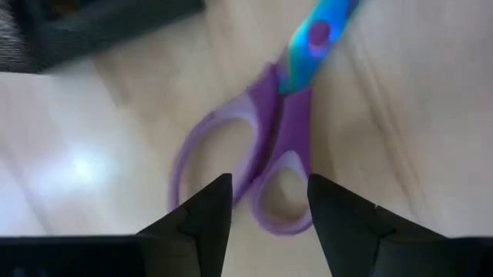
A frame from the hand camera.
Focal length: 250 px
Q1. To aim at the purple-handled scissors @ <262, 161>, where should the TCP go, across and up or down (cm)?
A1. left 0.3 cm / up 0.1 cm

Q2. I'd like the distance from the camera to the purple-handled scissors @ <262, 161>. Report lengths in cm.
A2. around 13.0 cm

